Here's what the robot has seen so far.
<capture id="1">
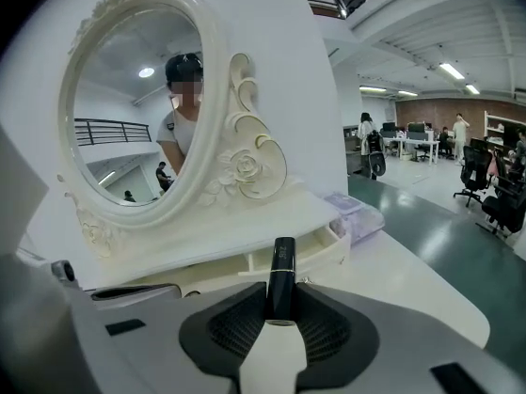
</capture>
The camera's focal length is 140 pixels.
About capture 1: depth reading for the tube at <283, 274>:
0.113m
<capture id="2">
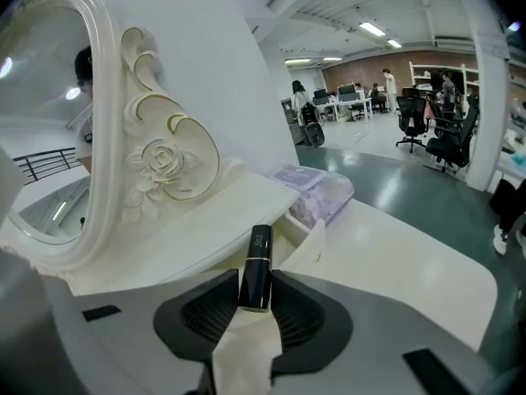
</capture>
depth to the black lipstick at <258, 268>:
0.109m
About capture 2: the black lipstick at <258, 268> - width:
0.022m
